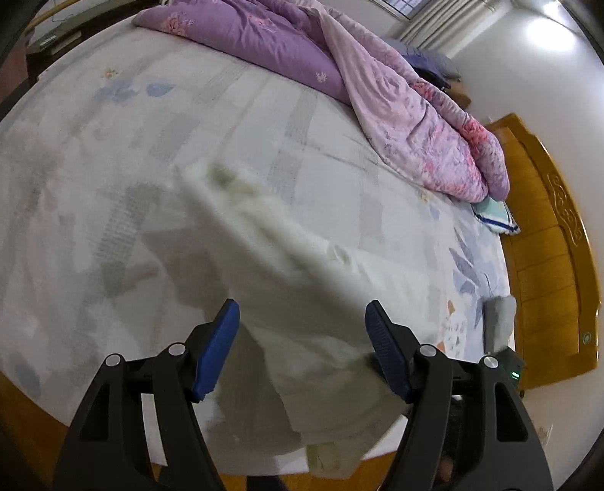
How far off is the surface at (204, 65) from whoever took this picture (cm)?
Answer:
43.5
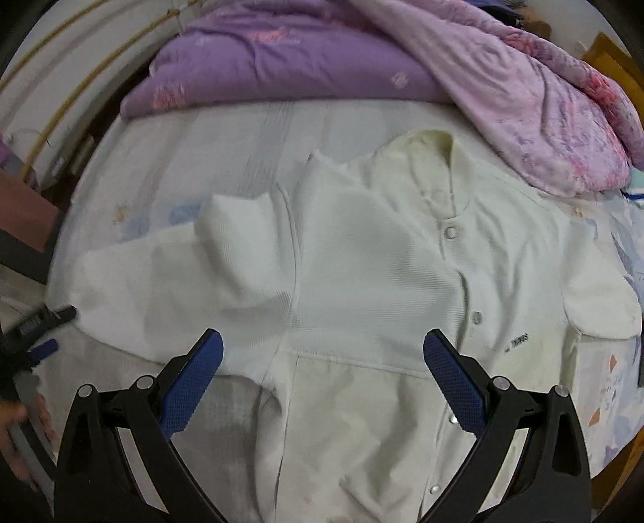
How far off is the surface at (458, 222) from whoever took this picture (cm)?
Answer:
28.6
